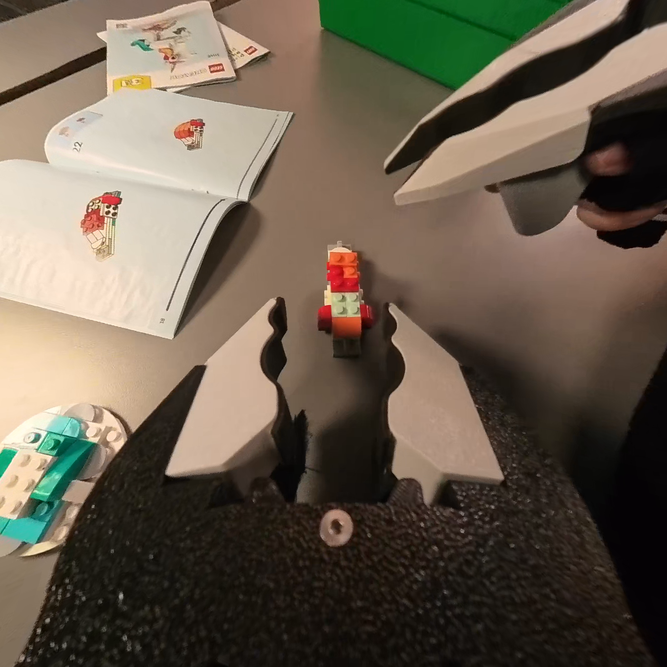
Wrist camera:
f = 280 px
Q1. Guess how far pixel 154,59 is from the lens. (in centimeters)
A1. 30.6 cm

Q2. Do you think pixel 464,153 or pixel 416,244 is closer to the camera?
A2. pixel 464,153

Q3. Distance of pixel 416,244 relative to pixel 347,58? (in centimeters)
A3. 28.4 cm

